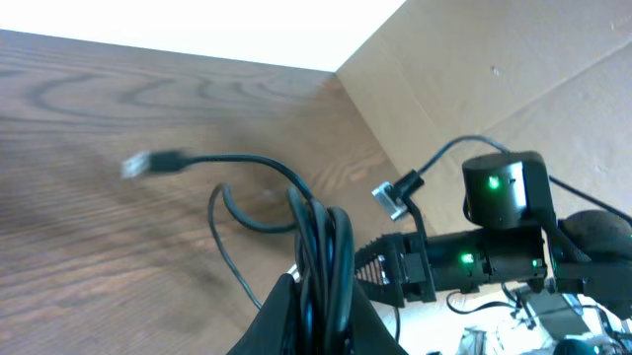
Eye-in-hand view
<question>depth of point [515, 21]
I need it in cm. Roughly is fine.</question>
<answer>73cm</answer>
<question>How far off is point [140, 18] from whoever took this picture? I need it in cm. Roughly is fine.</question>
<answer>48cm</answer>
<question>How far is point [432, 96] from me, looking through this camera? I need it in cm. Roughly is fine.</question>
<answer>87cm</answer>
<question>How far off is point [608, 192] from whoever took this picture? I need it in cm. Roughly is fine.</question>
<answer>71cm</answer>
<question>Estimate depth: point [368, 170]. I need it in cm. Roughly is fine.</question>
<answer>86cm</answer>
